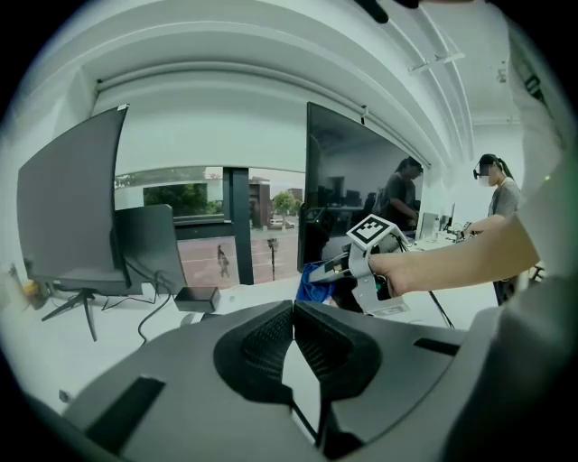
Is the cloth seen at (307, 291) less than 10 cm out from the lens?
Answer:
No
From where this photo was taken, how far away is the spot at (284, 188)?
Answer:
About 75.4 cm
What is the depth value of the spot at (212, 163)?
Answer:
About 53.0 cm
ok so the spot at (278, 244) and the spot at (302, 231), which one is further away from the camera in this shot
Answer:
The spot at (278, 244)
